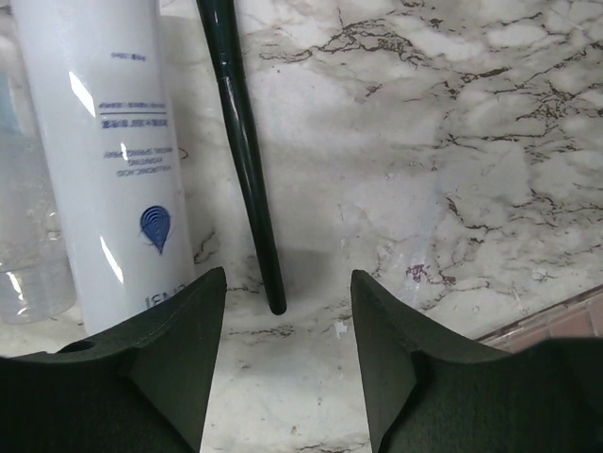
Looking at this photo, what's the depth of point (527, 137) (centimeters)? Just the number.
16.4
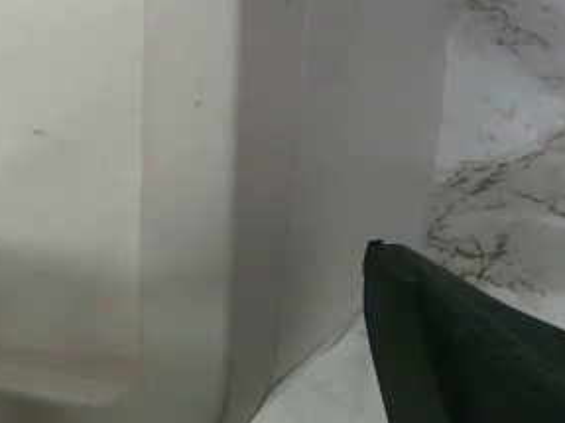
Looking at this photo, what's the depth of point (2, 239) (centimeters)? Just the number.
13.5
